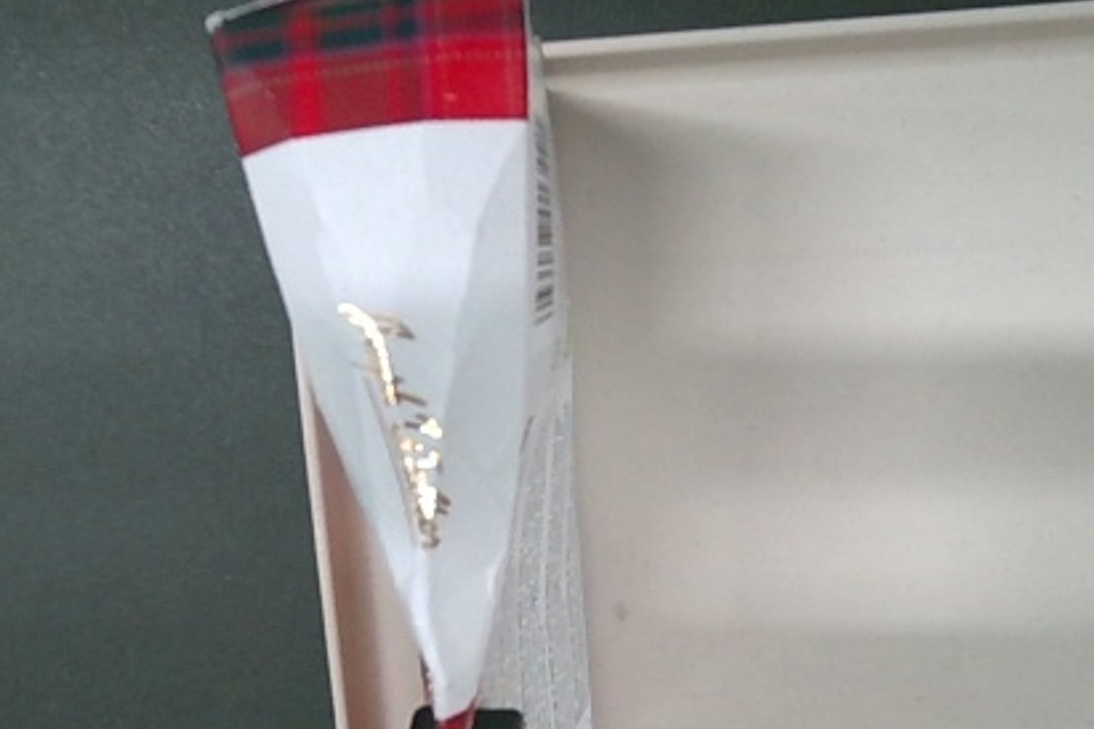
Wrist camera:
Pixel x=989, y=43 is 0 millimetres above the table.
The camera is 237 millimetres above the table.
